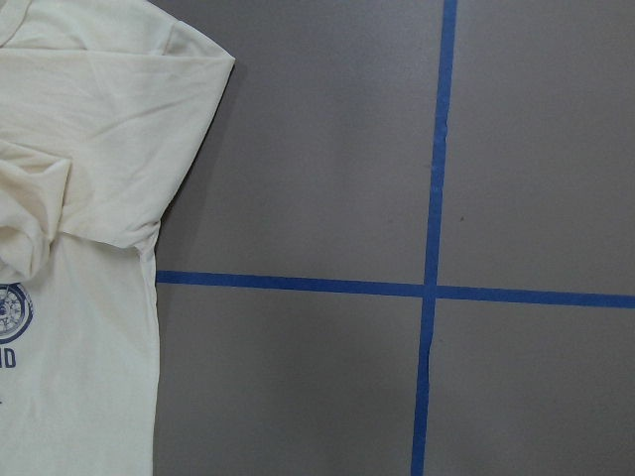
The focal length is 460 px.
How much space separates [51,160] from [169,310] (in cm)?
14.9

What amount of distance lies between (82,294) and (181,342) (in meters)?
0.086

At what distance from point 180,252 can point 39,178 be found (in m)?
0.123

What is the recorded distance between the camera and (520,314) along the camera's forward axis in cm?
35.2

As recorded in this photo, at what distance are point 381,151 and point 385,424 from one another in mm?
213

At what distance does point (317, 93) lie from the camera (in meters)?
0.351

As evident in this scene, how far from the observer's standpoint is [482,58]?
34.5cm

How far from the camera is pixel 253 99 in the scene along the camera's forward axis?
353mm

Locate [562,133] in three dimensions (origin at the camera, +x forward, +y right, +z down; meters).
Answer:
(0.346, 0.183, -0.078)

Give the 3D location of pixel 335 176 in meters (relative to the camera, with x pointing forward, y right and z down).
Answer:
(0.353, 0.013, -0.047)

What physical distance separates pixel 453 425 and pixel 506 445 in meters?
0.044

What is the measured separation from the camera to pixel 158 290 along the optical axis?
0.361m

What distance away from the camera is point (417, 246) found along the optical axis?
0.353 m

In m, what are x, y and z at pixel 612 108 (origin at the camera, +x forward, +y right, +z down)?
(0.344, 0.221, -0.096)

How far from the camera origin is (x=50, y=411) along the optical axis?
0.365 metres

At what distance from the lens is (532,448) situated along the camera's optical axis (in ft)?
1.165

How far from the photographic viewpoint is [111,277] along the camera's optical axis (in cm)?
35.9

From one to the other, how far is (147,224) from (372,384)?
0.690 ft
